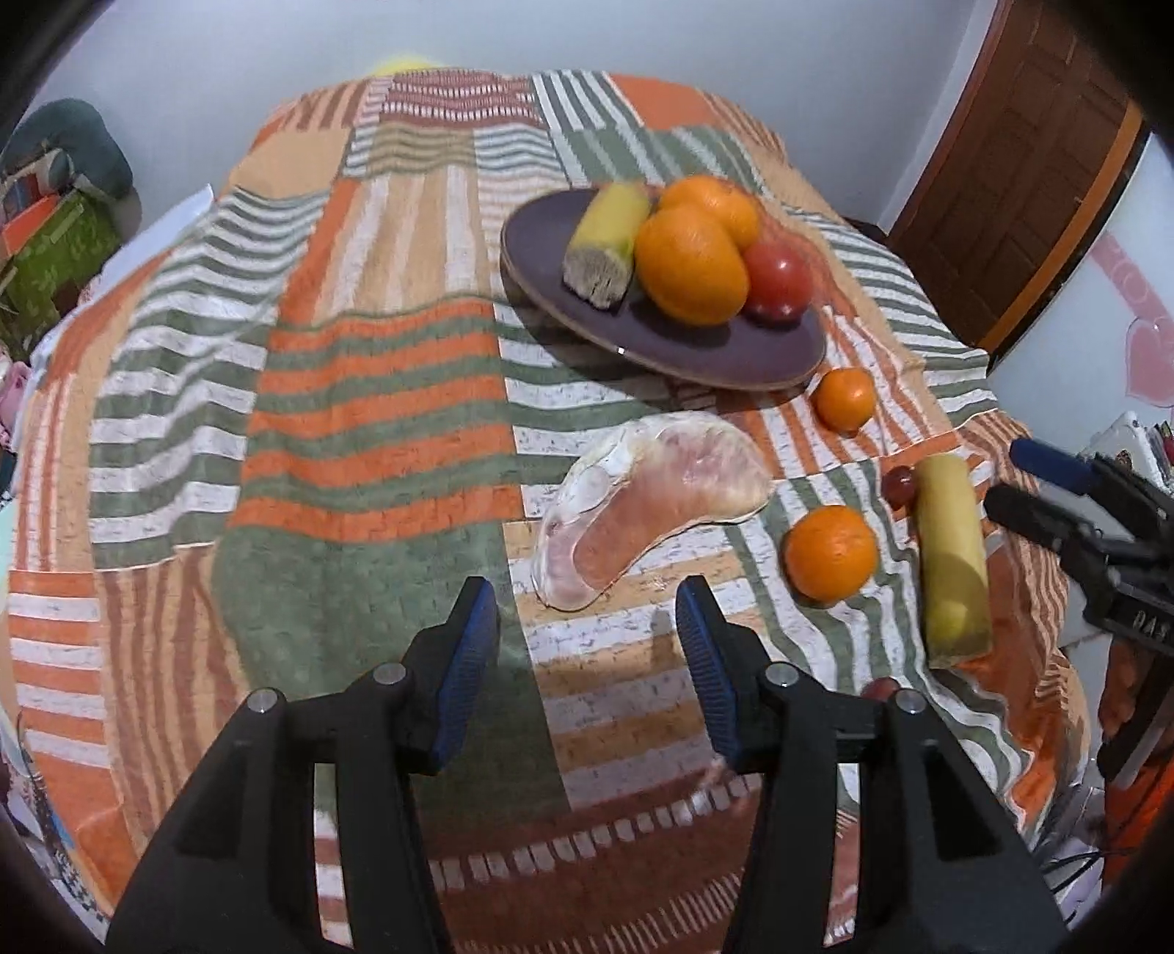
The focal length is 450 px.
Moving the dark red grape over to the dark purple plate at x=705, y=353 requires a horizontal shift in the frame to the left.
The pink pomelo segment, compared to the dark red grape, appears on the left side in the image.
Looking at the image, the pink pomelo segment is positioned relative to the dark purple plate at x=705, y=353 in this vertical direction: down.
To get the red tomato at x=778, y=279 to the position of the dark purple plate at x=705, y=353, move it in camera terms 4.6 cm to the left, 4.6 cm down and 0.3 cm back.
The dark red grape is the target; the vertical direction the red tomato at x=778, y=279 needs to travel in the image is down.
